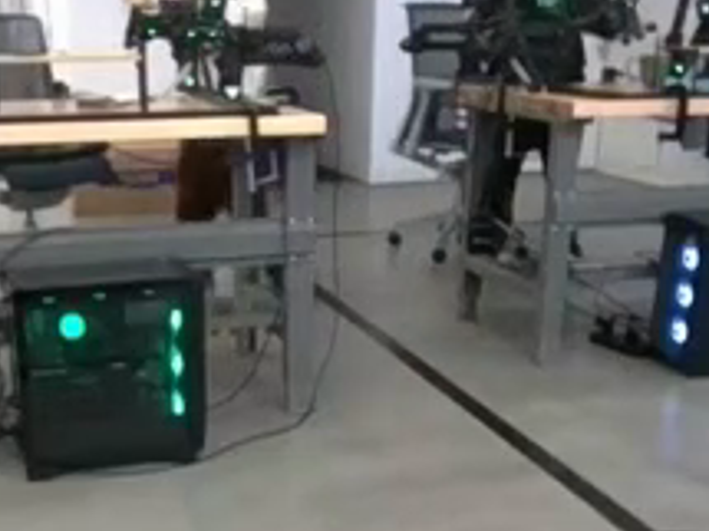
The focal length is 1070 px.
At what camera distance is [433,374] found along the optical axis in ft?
10.613

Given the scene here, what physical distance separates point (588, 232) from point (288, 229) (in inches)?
55.54

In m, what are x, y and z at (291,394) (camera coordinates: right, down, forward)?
(-0.178, 0.358, 2.938)

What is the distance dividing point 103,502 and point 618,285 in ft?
6.556

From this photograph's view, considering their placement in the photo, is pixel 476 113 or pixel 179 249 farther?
pixel 476 113

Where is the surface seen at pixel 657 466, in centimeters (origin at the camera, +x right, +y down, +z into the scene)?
(73.1, 49.3, 263.5)

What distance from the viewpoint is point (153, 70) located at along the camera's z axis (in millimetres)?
2970

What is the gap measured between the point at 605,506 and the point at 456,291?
1806mm

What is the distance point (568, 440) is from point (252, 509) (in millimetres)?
901

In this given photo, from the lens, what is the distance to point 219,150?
2.879 m

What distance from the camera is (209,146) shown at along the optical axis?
2869 mm

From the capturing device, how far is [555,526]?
2.316 m

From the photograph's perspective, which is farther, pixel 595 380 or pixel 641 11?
pixel 641 11

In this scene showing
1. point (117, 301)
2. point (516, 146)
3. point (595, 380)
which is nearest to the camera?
point (117, 301)

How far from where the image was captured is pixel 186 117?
253.5cm

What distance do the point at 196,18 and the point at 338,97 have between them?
3.083 metres

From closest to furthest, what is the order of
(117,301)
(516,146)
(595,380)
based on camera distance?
1. (117,301)
2. (595,380)
3. (516,146)

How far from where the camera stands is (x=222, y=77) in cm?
295.9

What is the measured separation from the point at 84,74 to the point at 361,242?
2.065m

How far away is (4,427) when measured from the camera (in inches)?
104.60

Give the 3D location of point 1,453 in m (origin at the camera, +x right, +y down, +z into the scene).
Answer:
(-0.887, 0.469, 2.578)

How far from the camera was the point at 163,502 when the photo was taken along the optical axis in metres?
2.349

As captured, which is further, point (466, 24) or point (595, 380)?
point (466, 24)
